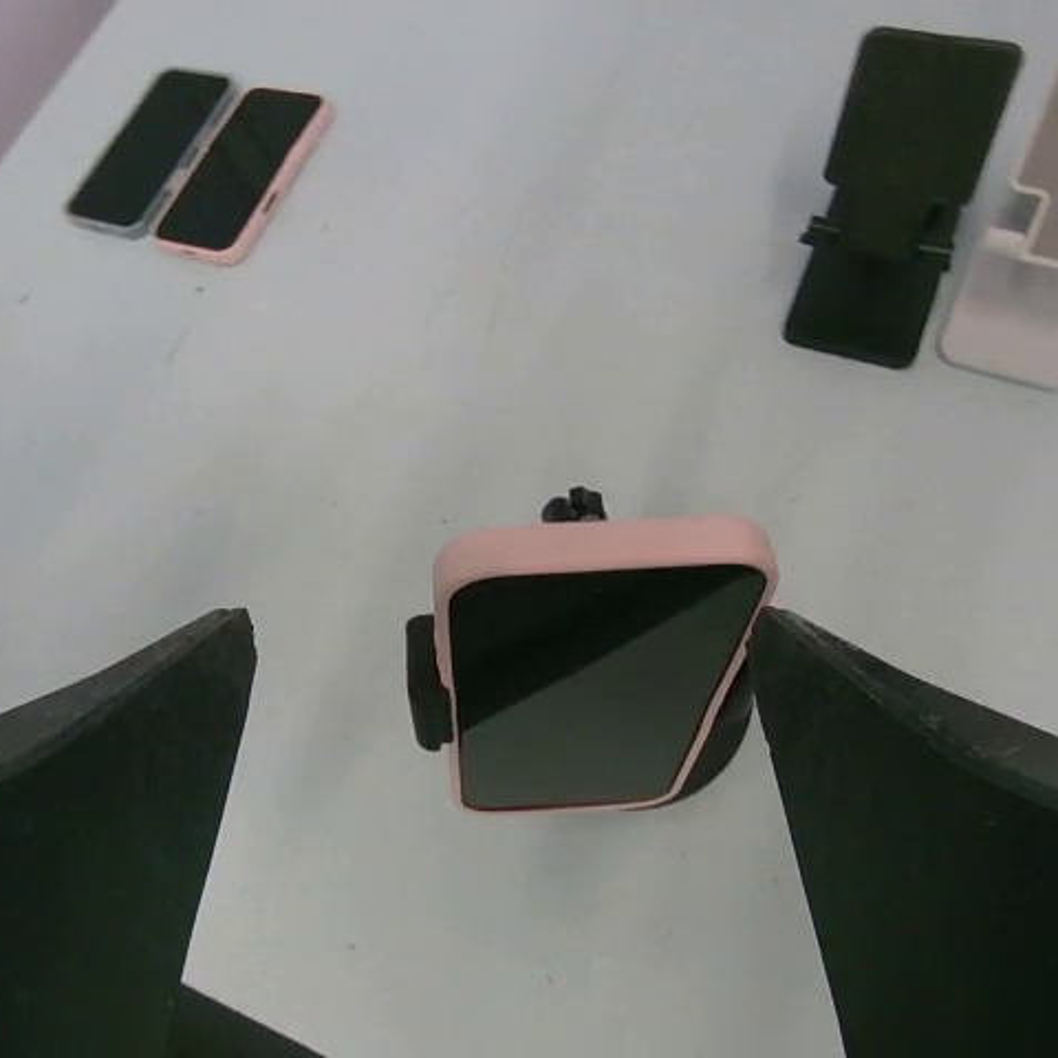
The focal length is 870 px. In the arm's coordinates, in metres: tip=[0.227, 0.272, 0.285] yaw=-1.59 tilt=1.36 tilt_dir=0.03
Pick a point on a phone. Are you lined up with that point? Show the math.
Phone: at (605, 653)
Going straight down, the gripper lands at: (613, 797)
Offset right in the picture ≈ 0.011 m
Offset up in the picture ≈ 0.017 m
Picture right, in the arm's axes = (cos(yaw), sin(yaw)) = (cos(-1.59), sin(-1.59)) = (-0.019, -1.000)
Picture up, in the arm's axes = (-sin(yaw), cos(yaw)) = (1.000, -0.019)
Move = offset right · picture right + offset up · picture up = 0.011 · (-0.019, -1.000) + 0.017 · (1.000, -0.019) = (0.017, -0.011) m
Target = tip + move = (0.227, 0.272) + (0.017, -0.011) = (0.244, 0.261) m
Distance to move = √(0.017² + (-0.011)²) = 0.02025 m
Lined up (within 0.02 m)? 0.02025 ≥ 0.02, so no
